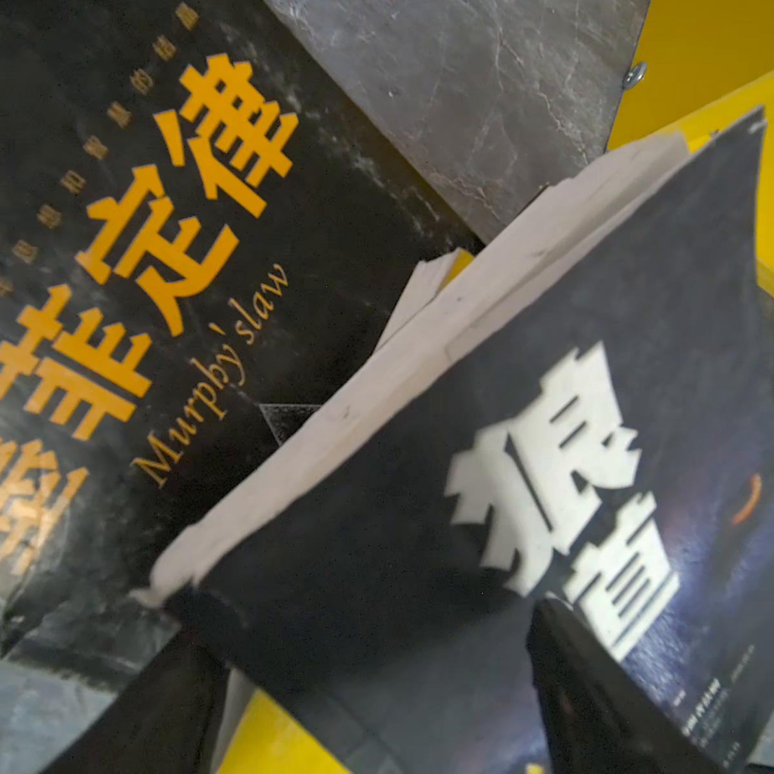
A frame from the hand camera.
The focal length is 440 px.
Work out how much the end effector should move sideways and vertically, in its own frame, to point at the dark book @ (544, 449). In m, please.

It's 0.038m right and 0.033m up in the gripper's frame.

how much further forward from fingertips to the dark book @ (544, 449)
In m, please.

About 0.016m.

